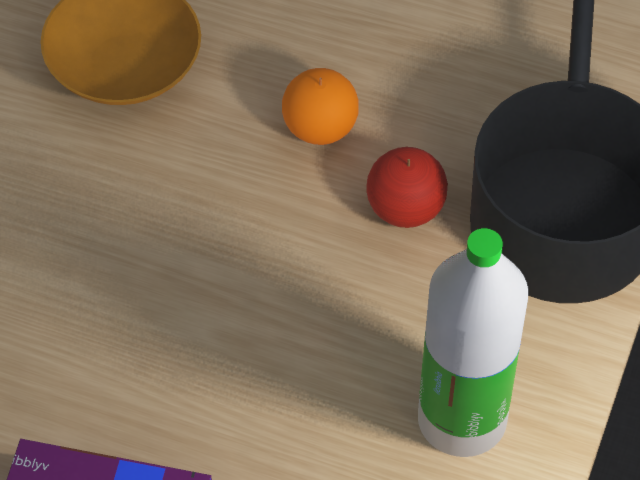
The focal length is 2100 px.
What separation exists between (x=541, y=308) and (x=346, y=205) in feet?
0.767

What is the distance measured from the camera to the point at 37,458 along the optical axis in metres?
1.989

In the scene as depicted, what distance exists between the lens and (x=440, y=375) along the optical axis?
1.926m

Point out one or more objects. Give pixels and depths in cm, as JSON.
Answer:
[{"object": "bottle", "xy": [471, 347], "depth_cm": 186.1}, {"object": "pot", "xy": [564, 180], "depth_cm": 221.1}]

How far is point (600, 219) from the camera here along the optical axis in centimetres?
218.4

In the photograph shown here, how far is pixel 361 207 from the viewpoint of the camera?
219.5 cm

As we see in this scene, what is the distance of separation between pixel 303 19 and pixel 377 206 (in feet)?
0.968

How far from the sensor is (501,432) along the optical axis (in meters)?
2.032

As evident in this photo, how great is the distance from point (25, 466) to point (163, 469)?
0.429 feet

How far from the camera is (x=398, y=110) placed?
226.5cm

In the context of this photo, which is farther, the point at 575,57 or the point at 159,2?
the point at 159,2

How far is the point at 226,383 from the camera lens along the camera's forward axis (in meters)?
2.078

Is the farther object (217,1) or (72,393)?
(217,1)

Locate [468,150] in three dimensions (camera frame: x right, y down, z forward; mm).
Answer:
(158, -95, 2236)

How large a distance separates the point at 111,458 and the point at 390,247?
380mm

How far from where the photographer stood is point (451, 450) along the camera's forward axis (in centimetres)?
202.7

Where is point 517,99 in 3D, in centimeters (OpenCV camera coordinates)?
(20.1, -14.3, 214.0)
